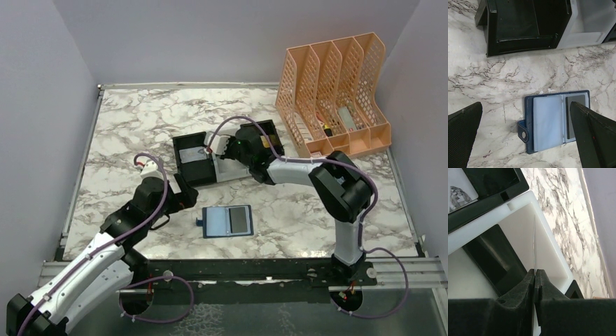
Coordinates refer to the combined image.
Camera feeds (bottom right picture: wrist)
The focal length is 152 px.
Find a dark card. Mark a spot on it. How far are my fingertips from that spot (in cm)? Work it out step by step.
Where the fingertips would meet: pixel (536, 271), depth ≈ 14.9 cm
Dark card: pixel (493, 255), depth ≈ 19.8 cm
Ahead = object depth − fingertip depth = 19.8 − 14.9 = 4.9 cm
Right of the fingertips ≈ -5.8 cm
Down from the fingertips ≈ -1.5 cm
Total distance = √(ahead² + right² + down²) = √(4.9² + (-5.8)² + (-1.5)²) = 7.7 cm
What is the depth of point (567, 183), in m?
0.345
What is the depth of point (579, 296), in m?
0.203
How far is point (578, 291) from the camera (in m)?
0.203
